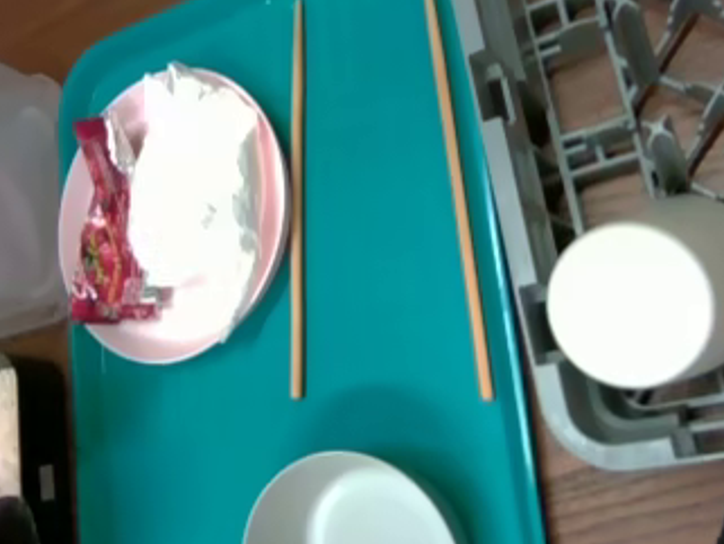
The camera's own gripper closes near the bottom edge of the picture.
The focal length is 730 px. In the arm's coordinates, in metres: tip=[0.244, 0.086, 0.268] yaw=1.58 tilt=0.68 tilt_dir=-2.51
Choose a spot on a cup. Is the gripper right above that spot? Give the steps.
Cup: at (641, 299)
Going straight down, the gripper lands at: (595, 423)
Gap right in the image ~ 0.017 m
Gap up in the image ~ 0.043 m
Image right, in the arm's axes = (cos(yaw), sin(yaw)) = (cos(1.58), sin(1.58)) = (-0.009, 1.000)
Image up, in the arm's axes = (-sin(yaw), cos(yaw)) = (-1.000, -0.009)
Move = gap right * image right + gap up * image up = 0.017 * (-0.009, 1.000) + 0.043 * (-1.000, -0.009) = (-0.043, 0.017) m
Goal = tip + move = (0.244, 0.086) + (-0.043, 0.017) = (0.201, 0.103) m
Distance to move = sqrt((-0.043)**2 + 0.017**2) = 0.046 m
Lined up (within 0.02 m)? 0.046 >= 0.02, so no
